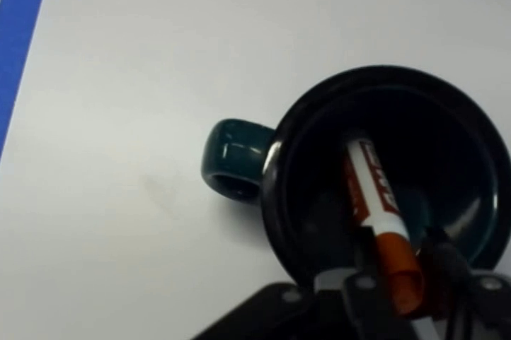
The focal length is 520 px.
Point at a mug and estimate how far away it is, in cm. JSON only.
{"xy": [270, 166], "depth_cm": 20.6}
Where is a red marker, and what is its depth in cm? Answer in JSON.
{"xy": [377, 214], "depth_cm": 19.3}
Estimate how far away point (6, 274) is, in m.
0.282
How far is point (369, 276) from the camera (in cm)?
12.9
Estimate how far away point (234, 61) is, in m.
0.307
